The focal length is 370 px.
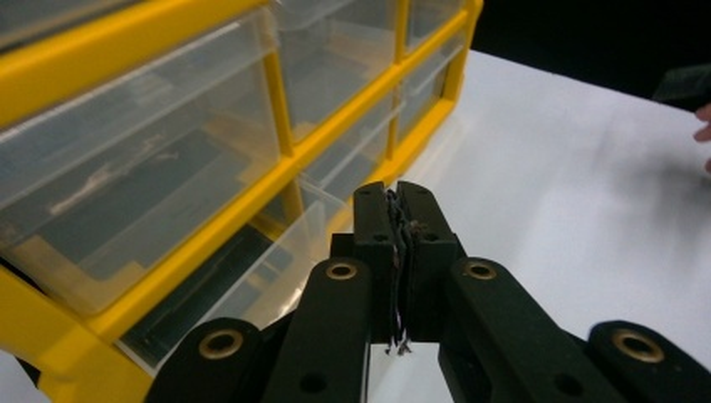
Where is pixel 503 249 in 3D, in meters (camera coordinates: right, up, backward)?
(0.125, -0.040, -0.307)

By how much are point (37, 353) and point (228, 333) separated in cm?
10.6

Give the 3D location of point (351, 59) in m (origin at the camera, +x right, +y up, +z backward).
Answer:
(-0.003, 0.085, -0.218)

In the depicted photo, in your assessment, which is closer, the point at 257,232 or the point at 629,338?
the point at 629,338

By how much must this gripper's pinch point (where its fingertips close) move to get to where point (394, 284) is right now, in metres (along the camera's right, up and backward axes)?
(-0.001, -0.011, 0.030)

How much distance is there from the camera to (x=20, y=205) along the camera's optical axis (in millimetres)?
103

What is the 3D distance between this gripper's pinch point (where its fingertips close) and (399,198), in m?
0.010

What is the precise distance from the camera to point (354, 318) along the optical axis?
61 millimetres

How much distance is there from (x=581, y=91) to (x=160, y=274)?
0.505m

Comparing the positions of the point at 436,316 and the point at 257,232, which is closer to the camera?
the point at 436,316

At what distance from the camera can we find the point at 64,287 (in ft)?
0.411

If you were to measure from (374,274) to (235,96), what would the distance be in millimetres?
109

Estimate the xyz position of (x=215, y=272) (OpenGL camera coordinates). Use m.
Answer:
(-0.104, -0.053, -0.271)

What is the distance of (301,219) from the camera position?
20.1 centimetres

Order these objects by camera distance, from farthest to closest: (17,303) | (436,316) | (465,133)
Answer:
(465,133) → (17,303) → (436,316)

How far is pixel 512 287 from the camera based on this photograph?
0.069 m

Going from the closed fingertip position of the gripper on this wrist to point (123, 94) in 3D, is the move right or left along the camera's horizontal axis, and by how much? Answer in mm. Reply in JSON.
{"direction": "left", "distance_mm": 77}

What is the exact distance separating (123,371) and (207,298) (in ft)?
0.358

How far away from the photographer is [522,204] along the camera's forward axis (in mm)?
339

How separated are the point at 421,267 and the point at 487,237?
10.07 inches

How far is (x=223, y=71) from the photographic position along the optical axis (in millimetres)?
130

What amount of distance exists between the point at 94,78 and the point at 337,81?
0.137 metres

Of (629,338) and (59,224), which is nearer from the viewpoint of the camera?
(629,338)

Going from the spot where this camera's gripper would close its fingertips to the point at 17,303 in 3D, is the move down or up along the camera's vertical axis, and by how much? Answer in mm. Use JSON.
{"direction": "down", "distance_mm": 23}

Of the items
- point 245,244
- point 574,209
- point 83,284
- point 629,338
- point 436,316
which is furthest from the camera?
point 574,209

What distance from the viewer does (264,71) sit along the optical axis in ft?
0.530

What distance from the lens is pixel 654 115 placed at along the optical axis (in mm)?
426
